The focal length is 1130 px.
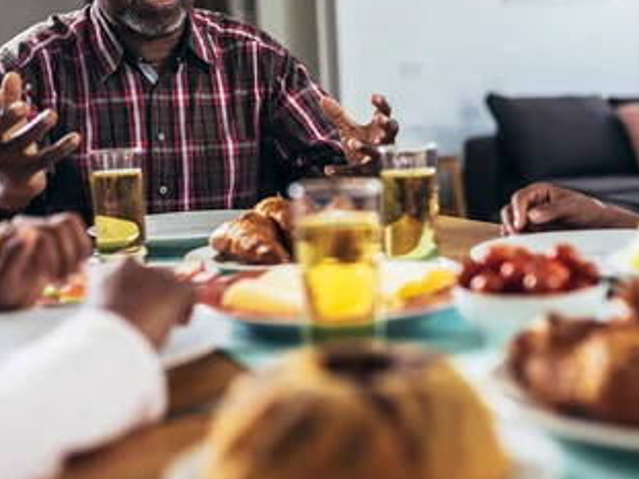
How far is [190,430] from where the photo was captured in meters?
0.94

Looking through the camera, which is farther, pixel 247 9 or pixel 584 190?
pixel 247 9

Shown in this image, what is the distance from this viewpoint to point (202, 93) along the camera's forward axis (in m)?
2.81

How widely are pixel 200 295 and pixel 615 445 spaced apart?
77cm

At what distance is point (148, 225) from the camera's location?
84.1 inches

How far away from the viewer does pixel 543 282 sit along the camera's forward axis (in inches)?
45.1

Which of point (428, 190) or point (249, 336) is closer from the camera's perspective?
point (249, 336)

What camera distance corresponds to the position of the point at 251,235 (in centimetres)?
168

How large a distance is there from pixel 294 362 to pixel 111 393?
22 cm

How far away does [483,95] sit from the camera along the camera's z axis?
6.40m

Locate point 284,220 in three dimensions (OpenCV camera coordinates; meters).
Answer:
(-0.05, -0.03, 1.75)

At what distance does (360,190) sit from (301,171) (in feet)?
5.24

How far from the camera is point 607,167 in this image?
19.1 feet

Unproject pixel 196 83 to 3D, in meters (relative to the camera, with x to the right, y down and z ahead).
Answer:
(-0.30, -0.39, 2.82)

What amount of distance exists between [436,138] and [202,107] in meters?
3.64

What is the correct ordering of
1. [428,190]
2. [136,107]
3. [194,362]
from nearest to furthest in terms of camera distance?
[194,362], [428,190], [136,107]

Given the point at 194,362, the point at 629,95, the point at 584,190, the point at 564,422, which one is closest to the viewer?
the point at 564,422

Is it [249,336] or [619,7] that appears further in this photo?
[619,7]

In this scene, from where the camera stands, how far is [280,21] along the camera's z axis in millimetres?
7022

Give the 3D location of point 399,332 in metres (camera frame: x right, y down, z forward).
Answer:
(0.09, 0.10, 1.24)

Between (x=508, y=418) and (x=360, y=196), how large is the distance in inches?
13.8

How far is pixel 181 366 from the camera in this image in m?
1.15

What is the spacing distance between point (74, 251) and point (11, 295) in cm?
13
